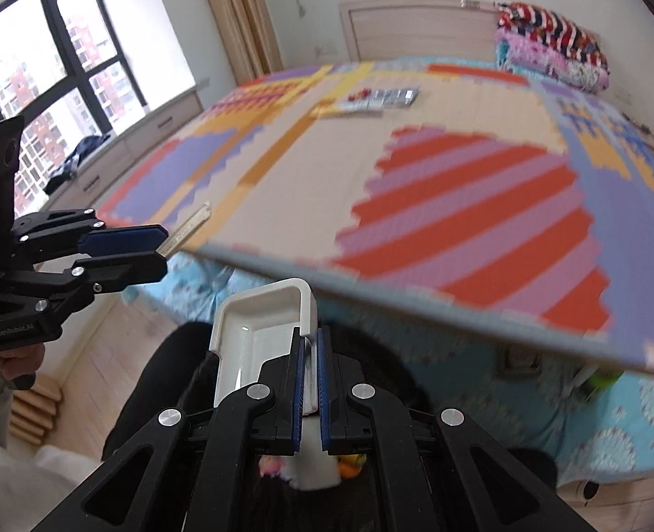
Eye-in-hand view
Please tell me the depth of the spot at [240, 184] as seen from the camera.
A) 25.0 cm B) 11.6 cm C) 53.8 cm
A
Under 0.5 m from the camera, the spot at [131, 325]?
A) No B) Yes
A
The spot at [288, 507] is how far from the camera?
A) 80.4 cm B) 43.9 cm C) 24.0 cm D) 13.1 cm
C
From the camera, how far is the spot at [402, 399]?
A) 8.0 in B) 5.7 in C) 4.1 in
A
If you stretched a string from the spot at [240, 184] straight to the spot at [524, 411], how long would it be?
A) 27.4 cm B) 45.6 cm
B
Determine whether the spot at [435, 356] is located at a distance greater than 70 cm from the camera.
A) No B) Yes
A
